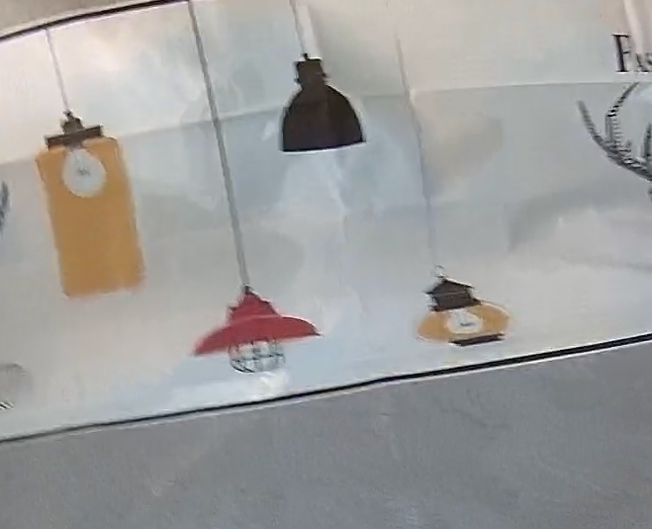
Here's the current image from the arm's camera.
Which is the more distant of pixel (77, 153) and pixel (428, 488)?
pixel (77, 153)
Based on this photo, what's the distance between pixel (601, 522) and pixel (77, 153)?
approximately 40.4 cm
How far are pixel (426, 314) and pixel (380, 248) from each other?
approximately 6.3 cm
How far is pixel (426, 314) from me, looking through this camera?
approximately 49.2 cm
depth of pixel (601, 522)
approximately 32.8 cm
